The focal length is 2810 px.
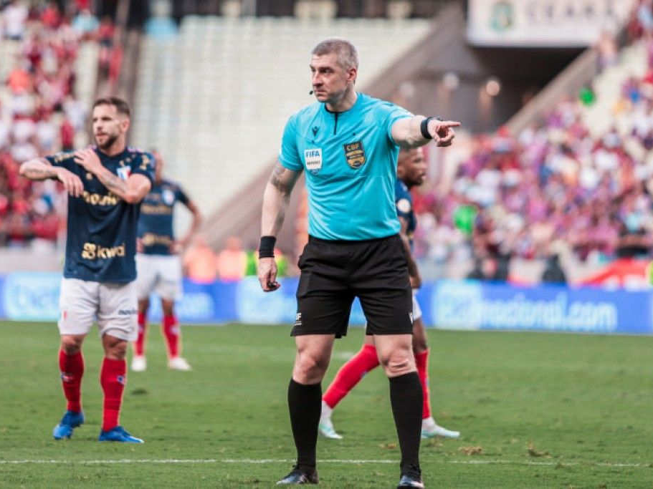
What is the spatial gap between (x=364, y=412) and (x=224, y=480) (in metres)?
9.05

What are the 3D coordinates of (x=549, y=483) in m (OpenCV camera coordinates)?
(1.23, 1.33, 15.57)

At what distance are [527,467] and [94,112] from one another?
4191 mm

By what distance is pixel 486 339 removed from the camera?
46434 mm

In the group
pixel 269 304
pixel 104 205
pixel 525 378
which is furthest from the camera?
pixel 269 304

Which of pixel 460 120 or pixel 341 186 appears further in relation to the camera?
pixel 460 120

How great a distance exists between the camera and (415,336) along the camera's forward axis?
67.2 feet

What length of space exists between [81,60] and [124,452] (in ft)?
200

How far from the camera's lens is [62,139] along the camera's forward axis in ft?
233

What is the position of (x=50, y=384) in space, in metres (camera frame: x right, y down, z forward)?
(-2.79, 1.42, 28.38)

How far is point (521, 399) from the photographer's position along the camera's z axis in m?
27.1

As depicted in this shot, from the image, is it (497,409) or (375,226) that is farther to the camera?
(497,409)

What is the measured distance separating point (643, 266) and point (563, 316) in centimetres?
253

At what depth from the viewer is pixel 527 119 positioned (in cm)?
6906

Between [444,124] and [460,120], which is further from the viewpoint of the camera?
[460,120]

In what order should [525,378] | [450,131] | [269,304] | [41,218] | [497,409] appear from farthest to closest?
[41,218] → [269,304] → [525,378] → [497,409] → [450,131]

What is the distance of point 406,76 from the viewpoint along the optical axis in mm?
73935

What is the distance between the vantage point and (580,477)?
16.1m

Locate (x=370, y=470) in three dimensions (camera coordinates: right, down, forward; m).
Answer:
(0.26, 1.32, 16.42)

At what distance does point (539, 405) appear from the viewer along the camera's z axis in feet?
84.7

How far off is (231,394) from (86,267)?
800 cm

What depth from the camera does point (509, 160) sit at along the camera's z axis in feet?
212

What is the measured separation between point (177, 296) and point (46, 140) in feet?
126
